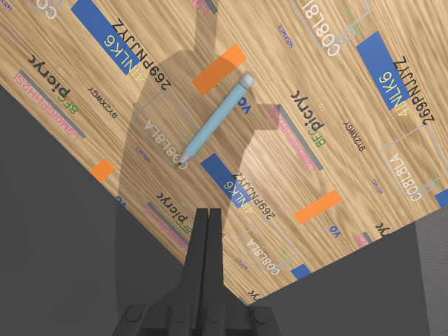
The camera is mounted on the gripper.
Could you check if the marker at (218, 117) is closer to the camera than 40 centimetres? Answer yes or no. Yes.
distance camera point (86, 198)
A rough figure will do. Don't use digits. Twenty-six centimetres.
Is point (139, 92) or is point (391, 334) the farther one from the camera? Point (391, 334).
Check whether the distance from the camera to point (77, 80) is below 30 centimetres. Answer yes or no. Yes.
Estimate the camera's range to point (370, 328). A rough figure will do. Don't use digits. Thirty centimetres.
